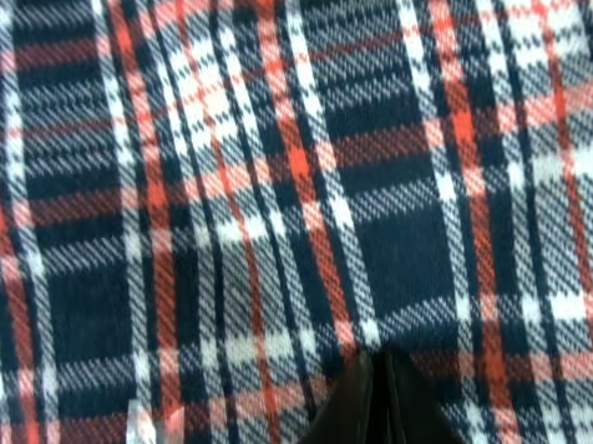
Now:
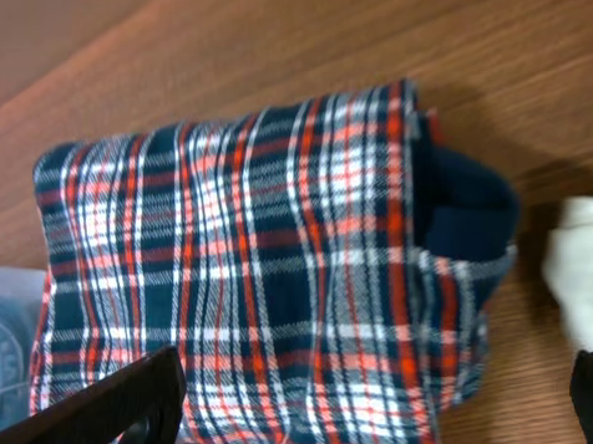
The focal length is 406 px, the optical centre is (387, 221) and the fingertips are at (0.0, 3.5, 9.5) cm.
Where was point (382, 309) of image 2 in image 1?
out of view
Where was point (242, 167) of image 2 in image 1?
[281, 8]
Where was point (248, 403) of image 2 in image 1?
out of view
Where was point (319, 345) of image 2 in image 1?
[496, 339]
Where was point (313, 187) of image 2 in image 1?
[465, 33]
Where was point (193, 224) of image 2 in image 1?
[160, 141]
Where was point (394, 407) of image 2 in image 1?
out of view
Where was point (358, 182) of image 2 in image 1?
[572, 18]
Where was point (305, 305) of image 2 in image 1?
[441, 268]
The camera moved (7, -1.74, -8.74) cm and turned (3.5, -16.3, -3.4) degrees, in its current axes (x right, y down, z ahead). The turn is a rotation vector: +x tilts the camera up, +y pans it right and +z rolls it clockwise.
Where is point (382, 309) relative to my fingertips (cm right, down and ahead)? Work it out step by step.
Same point in image 1: out of view, so can't triangulate
Depth ≈ 14.3 cm
Right of the camera = (x − centre x) × depth ÷ focal length = (382 − 387) × 14.3 ÷ 406 = -0.2 cm
Down from the camera = (y − centre y) × depth ÷ focal length = (309 − 221) × 14.3 ÷ 406 = 3.1 cm
From the fingertips = (right, down, depth) − fingertips = (-0.2, 3.1, 14.3) − (0.0, 3.5, 9.5) = (-0.2, -0.4, 4.8) cm
Between the fingers? no
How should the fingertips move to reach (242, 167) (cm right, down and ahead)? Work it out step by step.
Same point in image 1: (281, 8)
Lens distortion: small
Without the rotation = (281, 8) rotated by (-3.5, 16.3, 3.4) degrees = (411, 42)
Parallax in x = 411 − 242 = 169 px
Pixels from centre = 411 − 387 = 24 px
Depth = (focal length × move right − pixels from centre × move ahead) ÷ parallax = (406 × 7 − 24 × (-8.74)) ÷ 169 = (2842 − (-209.76)) ÷ 169 = 3051.76 ÷ 169 = 18.1 cm
Right of the camera = (x − centre x) × depth ÷ focal length = (242 − 387) × 18.1 ÷ 406 = -6.5 cm
Down from the camera = (y − centre y) × depth ÷ focal length = (167 − 221) × 18.1 ÷ 406 = -2.4 cm
From the fingertips = (right, down, depth) − fingertips = (-6.5, -2.4, 18.1) − (0.0, 3.5, 9.5) = (-6.5, -5.9, 8.6) cm
Between the fingers? no
